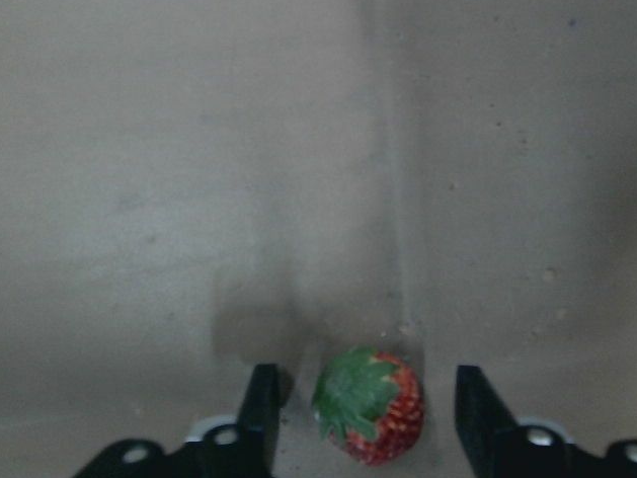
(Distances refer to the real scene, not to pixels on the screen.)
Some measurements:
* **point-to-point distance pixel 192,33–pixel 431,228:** 9.1 cm
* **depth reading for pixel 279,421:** 14.8 cm
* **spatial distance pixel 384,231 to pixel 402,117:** 3.5 cm
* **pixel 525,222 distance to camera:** 15.1 cm
